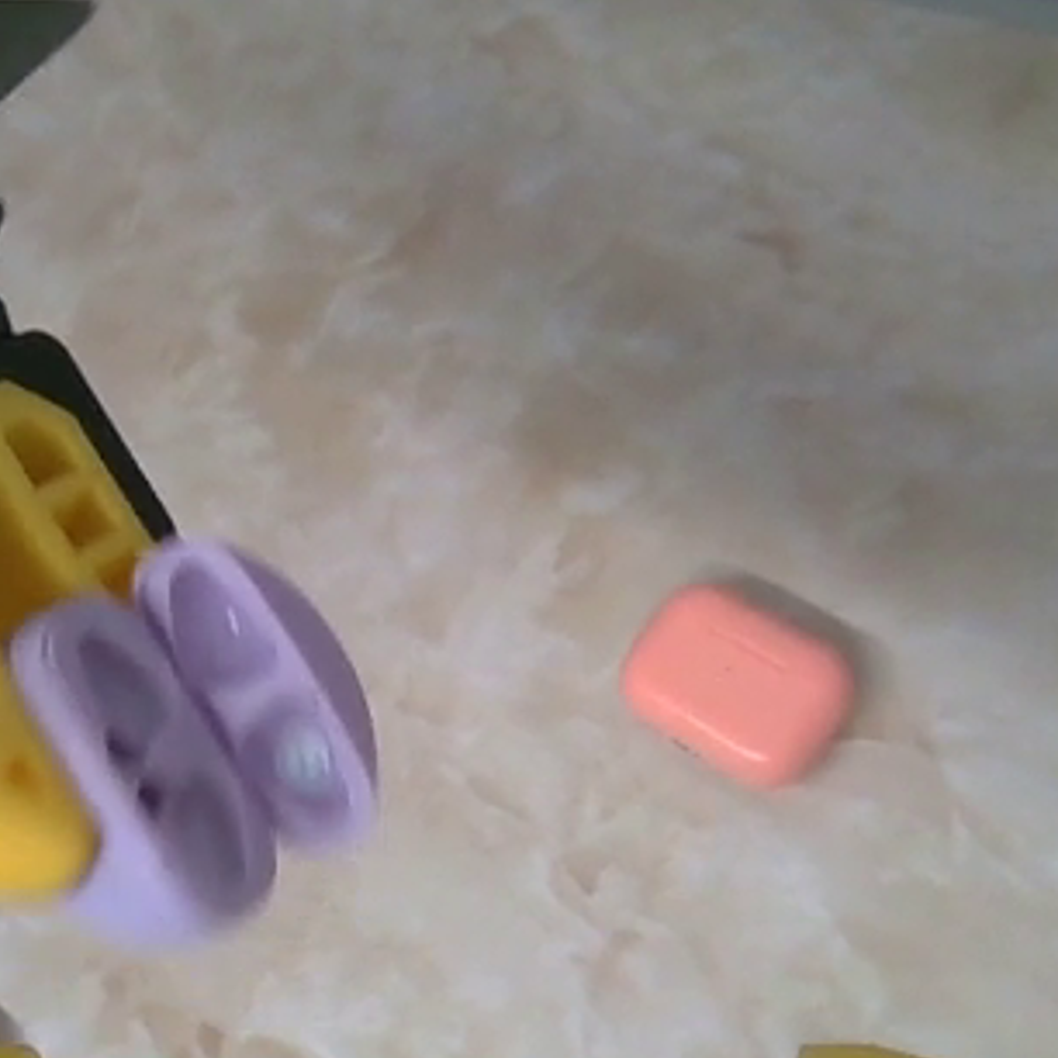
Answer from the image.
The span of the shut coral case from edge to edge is 2.3 in.
